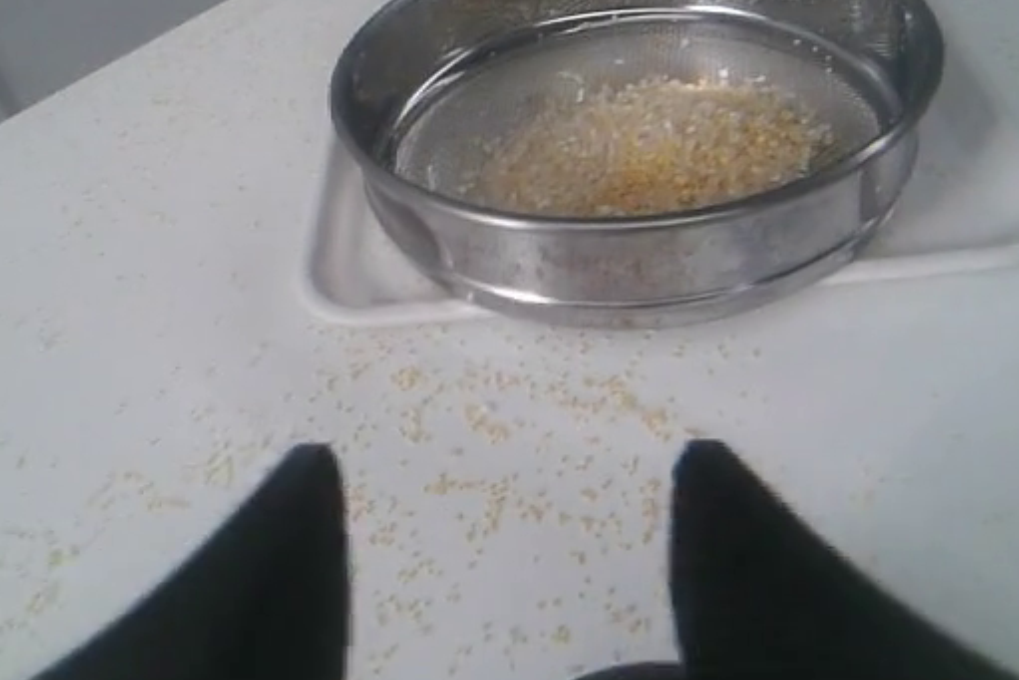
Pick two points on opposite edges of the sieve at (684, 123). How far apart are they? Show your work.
Actual span ≈ 18.1 cm
Edge pixels: (336, 123), (914, 123)
Apparent span = 914 - 336 = 578 px
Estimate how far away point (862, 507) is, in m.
0.10
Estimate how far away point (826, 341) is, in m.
0.30
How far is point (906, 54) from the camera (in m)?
0.34
